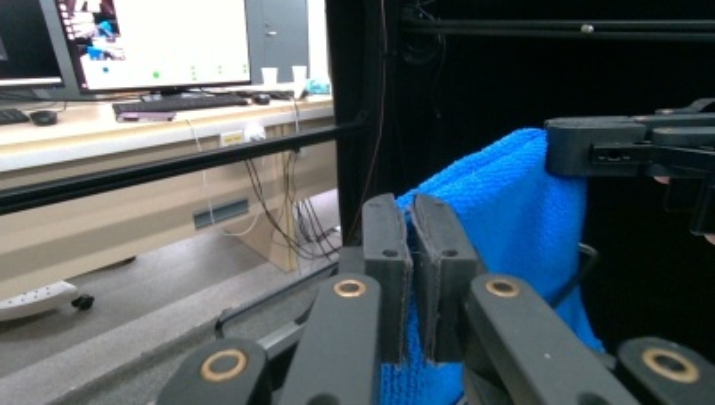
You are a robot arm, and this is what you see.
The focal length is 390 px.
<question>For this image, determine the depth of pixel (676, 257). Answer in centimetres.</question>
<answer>100.1 cm.</answer>
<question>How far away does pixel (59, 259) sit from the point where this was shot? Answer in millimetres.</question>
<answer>1112 mm.</answer>
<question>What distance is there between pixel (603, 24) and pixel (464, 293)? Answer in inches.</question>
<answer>41.7 in.</answer>
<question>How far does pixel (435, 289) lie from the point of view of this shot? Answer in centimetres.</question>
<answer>7.9 cm.</answer>
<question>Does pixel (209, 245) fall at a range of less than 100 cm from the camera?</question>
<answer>No.</answer>
